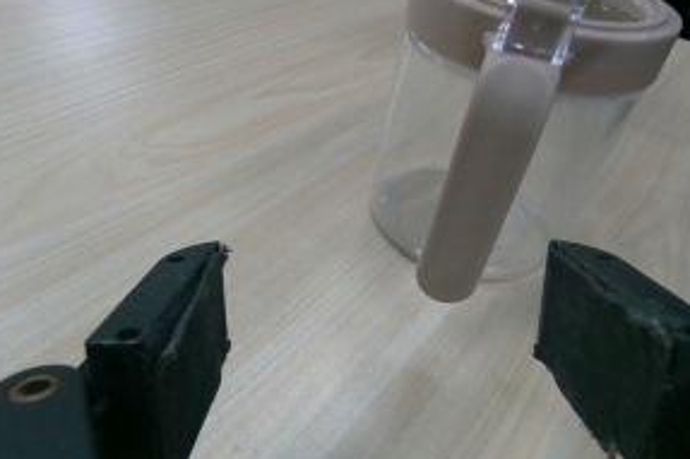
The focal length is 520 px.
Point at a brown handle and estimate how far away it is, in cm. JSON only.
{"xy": [518, 78], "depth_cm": 11.4}
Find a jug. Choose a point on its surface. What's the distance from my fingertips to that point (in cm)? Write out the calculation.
Where the fingertips would meet: at (388, 272), depth ≈ 11.4 cm
Jug: at (539, 37), depth ≈ 11.6 cm
Forward = object depth - fingertip depth = 11.6 - 11.4 = 0.2 cm
Right of the fingertips ≈ 3.4 cm
Down from the fingertips ≈ -5.2 cm
Total distance = √(forward² + right² + down²) = √(0.2² + 3.4² + (-5.2)²) = 6.2 cm
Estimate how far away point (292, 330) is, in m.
0.163
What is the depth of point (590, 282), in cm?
8.4
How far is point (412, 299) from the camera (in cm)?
18.0
